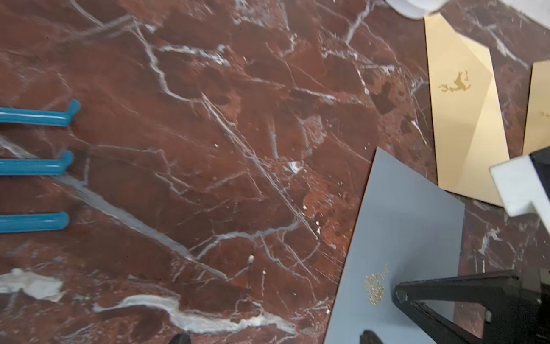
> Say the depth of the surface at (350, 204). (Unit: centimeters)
Its depth is about 24.3 cm.
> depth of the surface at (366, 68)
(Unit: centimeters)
That's 30.5 cm.
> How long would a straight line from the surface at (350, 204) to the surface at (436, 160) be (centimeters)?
Best guess: 12.1 cm.
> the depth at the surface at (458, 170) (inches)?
Approximately 11.8 in.
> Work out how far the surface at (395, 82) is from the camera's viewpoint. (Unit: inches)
Its depth is about 12.3 in.
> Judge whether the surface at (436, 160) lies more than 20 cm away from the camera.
yes
